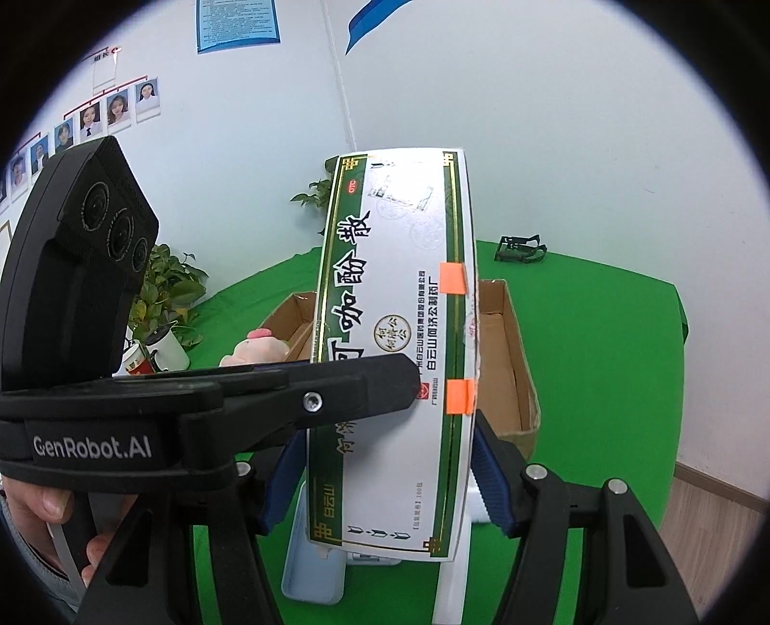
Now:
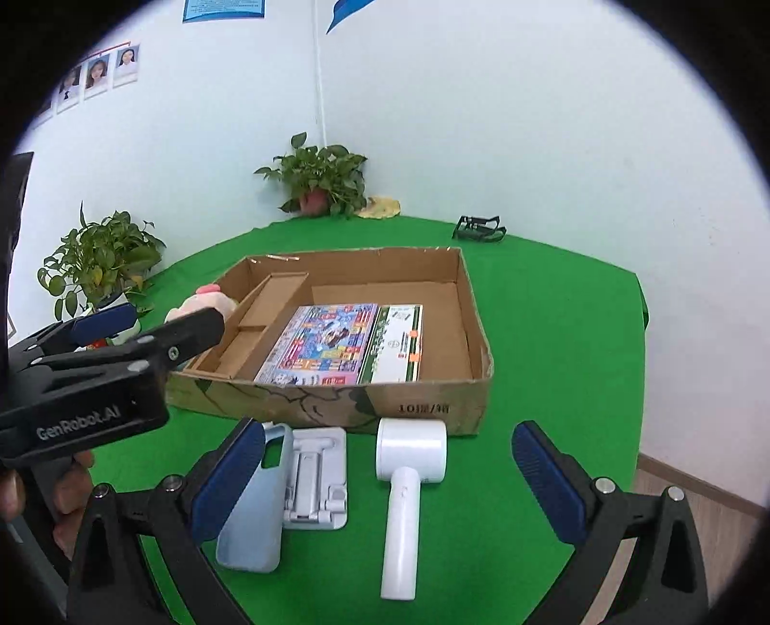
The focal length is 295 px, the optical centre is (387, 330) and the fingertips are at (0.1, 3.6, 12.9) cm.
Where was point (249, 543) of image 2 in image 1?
[315, 578]
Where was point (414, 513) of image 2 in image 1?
[464, 551]
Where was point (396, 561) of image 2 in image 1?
[447, 591]
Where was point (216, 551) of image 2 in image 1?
[281, 583]
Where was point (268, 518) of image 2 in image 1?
[333, 555]
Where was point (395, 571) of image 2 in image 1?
[445, 600]
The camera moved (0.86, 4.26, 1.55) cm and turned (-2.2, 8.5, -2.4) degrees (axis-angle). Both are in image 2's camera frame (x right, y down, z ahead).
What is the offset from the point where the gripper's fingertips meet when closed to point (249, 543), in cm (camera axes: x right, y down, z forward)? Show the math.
Match in image 1: (315, 578)
Lens distortion: too large to triangulate
Depth ~ 17.3 cm
Right of the camera ~ -11.2 cm
Down from the camera ~ 17.3 cm
From the fingertips = (right, down, depth) - fingertips = (-11.2, 17.3, 17.3) - (0.1, 3.6, 12.9) = (-11.3, 13.7, 4.4) cm
Between the fingers? no
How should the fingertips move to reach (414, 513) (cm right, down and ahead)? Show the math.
Match in image 1: (464, 551)
Lens distortion: too large to triangulate
Depth ~ 18.4 cm
Right of the camera ~ 1.9 cm
Down from the camera ~ 13.3 cm
From the fingertips = (right, down, depth) - fingertips = (1.9, 13.3, 18.4) - (0.1, 3.6, 12.9) = (1.8, 9.7, 5.5) cm
Between the fingers? no
